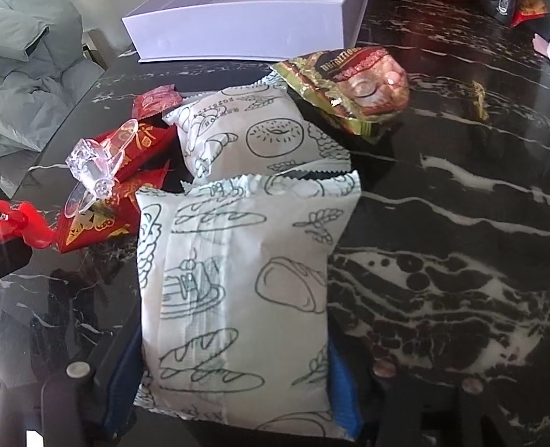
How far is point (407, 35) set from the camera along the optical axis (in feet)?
0.87

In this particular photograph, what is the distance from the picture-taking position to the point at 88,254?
0.18 m

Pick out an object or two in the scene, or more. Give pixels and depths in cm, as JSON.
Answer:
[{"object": "green-red snack bag", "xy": [357, 88], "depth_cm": 17.1}, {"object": "white bread packet", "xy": [233, 280], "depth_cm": 8.6}]

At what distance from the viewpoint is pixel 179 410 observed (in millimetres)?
82

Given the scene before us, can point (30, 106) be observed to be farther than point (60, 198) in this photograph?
Yes

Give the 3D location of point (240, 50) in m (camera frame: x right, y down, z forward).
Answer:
(-0.027, -0.157, 0.257)

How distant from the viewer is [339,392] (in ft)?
0.25

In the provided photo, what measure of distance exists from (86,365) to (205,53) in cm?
28.9

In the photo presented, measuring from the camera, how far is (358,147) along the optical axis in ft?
0.63

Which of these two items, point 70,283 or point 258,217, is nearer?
point 258,217

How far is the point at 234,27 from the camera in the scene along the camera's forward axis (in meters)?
0.24

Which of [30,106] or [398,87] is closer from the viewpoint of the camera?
[398,87]

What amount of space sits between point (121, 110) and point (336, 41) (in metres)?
0.20

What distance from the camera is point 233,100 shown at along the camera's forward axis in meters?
0.17

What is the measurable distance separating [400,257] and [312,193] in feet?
0.25

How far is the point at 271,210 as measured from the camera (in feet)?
0.32

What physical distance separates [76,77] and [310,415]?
3.113ft

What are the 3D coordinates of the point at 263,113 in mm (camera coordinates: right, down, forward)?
(-5, -58, 160)
